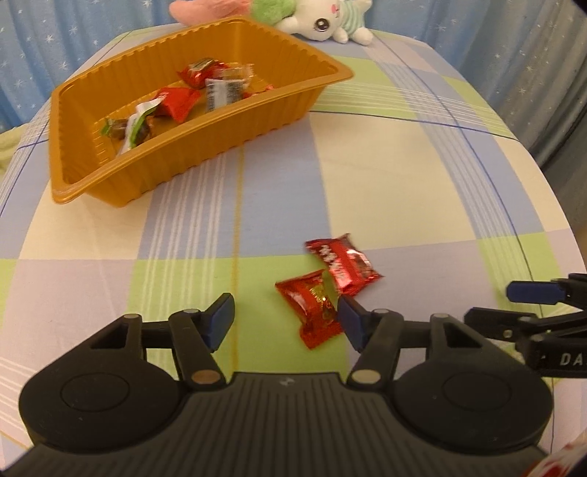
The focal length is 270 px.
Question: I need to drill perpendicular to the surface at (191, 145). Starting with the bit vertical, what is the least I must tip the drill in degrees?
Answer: 71

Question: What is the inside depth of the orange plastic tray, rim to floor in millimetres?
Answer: 62

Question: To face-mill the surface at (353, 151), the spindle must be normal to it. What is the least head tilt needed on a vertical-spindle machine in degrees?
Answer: 0

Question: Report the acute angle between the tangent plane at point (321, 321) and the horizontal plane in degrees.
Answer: 33

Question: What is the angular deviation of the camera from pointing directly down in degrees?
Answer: 29

